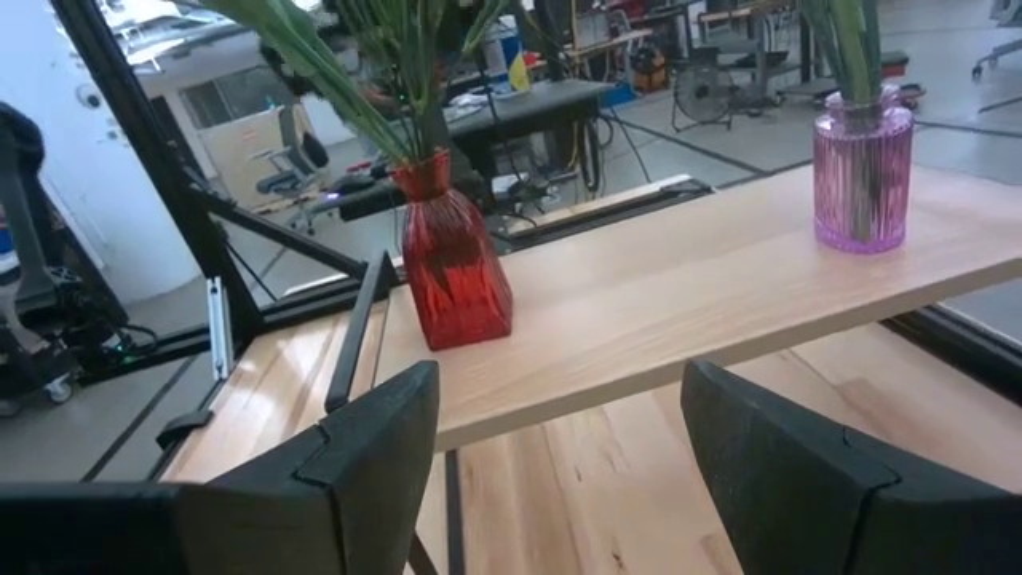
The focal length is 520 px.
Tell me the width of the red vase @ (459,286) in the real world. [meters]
0.050 meters

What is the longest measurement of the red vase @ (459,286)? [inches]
4.2 inches

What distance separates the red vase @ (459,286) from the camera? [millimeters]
299 millimeters

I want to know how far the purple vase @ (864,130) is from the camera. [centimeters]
26.8 centimeters

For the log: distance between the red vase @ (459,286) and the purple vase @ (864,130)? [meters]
0.232 meters

